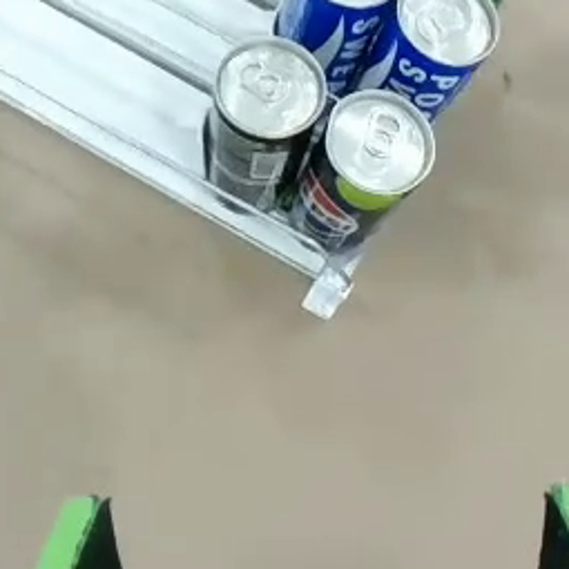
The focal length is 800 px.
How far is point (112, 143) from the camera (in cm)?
45.8
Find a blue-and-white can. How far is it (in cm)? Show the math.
Location: (445, 27)
Opposite edges: (390, 22), (478, 66)
Span in pixels = √((478 − 390)² + (66 − 22)²) = 98 px
True span ≈ 4.6 cm
Depth = focal length × true span / span in pixels = 800 × 4.6 / 98 = 37.6 cm
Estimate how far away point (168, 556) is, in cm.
41.6
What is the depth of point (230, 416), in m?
0.443
